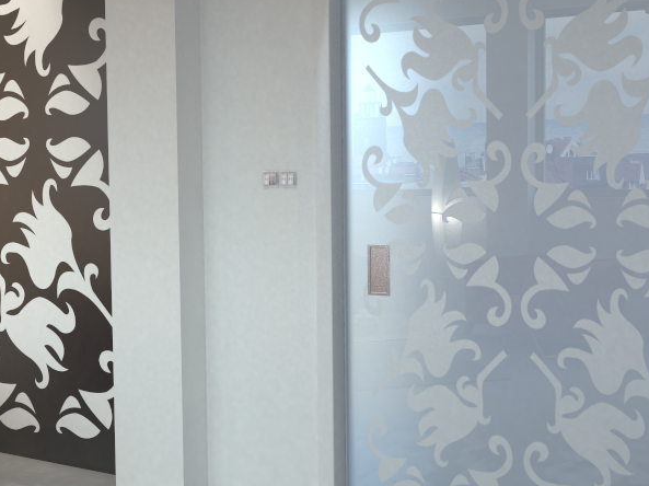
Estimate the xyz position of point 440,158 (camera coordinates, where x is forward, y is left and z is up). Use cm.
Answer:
(408, -48, 35)

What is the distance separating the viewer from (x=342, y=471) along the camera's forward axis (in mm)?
4375

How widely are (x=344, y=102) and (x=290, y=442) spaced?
5.08ft

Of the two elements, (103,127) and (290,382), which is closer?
(290,382)

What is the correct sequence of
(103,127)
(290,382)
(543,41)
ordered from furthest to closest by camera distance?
(103,127)
(290,382)
(543,41)

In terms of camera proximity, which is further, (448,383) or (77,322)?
(77,322)

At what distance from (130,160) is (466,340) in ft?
5.65

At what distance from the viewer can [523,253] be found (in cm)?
395

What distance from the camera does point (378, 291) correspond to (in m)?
4.26

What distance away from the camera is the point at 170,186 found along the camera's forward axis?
4.36 metres

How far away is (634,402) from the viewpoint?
3808 mm

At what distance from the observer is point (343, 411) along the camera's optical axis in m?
4.37

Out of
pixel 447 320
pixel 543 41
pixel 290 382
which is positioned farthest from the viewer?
pixel 290 382

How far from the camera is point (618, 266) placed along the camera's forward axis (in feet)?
12.4

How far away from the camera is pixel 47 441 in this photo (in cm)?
510

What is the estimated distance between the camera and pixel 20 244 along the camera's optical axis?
5.09 m

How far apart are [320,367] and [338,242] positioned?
21.8 inches

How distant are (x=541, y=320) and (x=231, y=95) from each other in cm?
168

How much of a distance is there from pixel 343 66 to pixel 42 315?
2.11m

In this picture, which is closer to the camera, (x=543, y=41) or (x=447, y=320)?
(x=543, y=41)

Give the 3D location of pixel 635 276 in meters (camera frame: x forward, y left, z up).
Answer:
(3.77, -1.17, -0.12)

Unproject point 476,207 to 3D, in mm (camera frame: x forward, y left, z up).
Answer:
(4024, -619, 147)

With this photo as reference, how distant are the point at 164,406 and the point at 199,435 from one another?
23 centimetres
